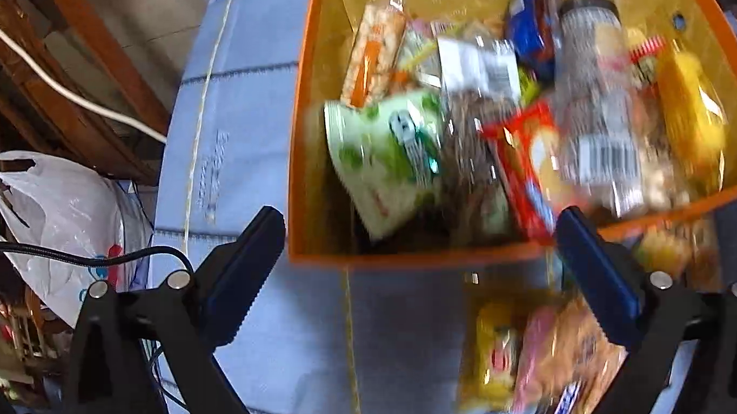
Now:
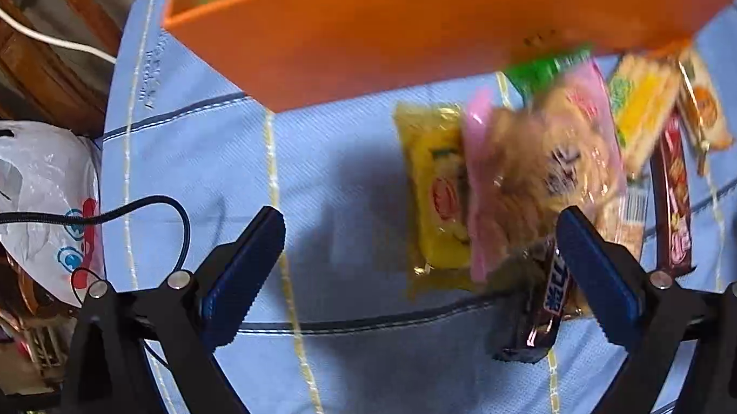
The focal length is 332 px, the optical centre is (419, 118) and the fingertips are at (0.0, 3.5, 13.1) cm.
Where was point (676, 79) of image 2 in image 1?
[687, 251]
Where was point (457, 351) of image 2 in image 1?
out of view
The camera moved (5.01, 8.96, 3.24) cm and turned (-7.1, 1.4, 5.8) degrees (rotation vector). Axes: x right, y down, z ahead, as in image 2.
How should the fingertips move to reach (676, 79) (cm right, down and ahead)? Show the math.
Same point in image 1: (687, 251)
Lens distortion: too large to triangulate
Depth by eye: about 17.1 cm
Right of the camera: about 17.1 cm
Down from the camera: about -2.7 cm
From the fingertips = (right, down, depth) - fingertips = (17.1, -2.7, 17.1) - (0.0, 3.5, 13.1) = (17.1, -6.2, 4.0) cm
If I closed now, would that point be between the fingertips? no
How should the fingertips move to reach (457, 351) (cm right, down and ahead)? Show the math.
Same point in image 1: out of view, so can't triangulate
Depth by eye: about 16.2 cm
Right of the camera: about 2.3 cm
Down from the camera: about 13.9 cm
From the fingertips = (right, down, depth) - fingertips = (2.3, 13.9, 16.2) - (0.0, 3.5, 13.1) = (2.3, 10.4, 3.1) cm
If I closed now, would that point be between the fingertips? no
